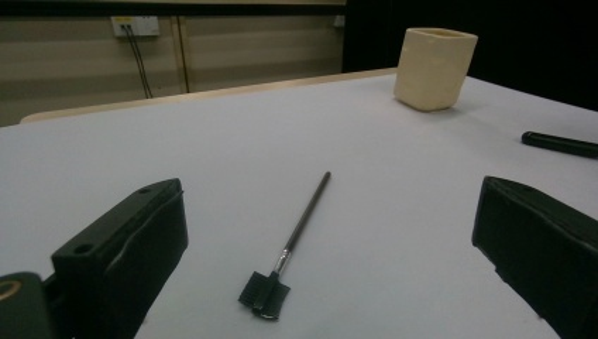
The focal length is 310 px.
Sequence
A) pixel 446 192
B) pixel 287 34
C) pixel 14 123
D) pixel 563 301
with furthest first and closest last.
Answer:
pixel 287 34 > pixel 14 123 > pixel 446 192 > pixel 563 301

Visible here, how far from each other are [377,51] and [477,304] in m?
1.39

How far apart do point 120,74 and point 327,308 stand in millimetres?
1435

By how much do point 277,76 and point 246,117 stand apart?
138.7 centimetres

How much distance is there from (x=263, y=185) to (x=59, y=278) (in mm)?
228

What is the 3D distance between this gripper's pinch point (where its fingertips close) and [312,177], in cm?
18.7

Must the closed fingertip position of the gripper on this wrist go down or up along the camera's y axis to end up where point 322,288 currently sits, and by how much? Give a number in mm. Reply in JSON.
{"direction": "down", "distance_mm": 68}

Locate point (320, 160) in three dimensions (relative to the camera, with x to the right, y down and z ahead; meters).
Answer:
(0.023, -0.010, 0.328)

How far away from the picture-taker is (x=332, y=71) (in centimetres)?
190.7

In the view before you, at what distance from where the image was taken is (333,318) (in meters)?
0.18

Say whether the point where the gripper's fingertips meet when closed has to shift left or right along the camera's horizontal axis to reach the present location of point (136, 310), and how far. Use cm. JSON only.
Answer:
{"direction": "left", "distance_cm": 4.5}

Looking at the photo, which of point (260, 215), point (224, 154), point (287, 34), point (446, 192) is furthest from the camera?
point (287, 34)

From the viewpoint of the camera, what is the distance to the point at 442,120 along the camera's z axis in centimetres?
44.2

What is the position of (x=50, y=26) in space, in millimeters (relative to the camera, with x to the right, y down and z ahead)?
(-900, -518, 1096)

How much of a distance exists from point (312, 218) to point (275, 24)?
1.54m

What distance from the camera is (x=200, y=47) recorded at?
1433mm

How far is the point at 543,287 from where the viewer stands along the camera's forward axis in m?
0.07

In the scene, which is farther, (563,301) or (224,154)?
(224,154)

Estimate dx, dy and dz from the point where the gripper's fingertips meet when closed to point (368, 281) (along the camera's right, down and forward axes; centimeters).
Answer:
(3.6, 6.6, 8.6)

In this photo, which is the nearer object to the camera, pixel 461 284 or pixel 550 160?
pixel 461 284

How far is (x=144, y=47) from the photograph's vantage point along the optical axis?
1.29 m

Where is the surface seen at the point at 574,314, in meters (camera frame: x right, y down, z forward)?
(0.057, 0.030, 0.063)

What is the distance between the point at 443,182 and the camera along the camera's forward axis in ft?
1.00

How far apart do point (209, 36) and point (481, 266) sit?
4.930 ft

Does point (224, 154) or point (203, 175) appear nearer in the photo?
point (203, 175)

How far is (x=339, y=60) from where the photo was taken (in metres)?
1.90

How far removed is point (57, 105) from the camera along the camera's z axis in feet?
3.98
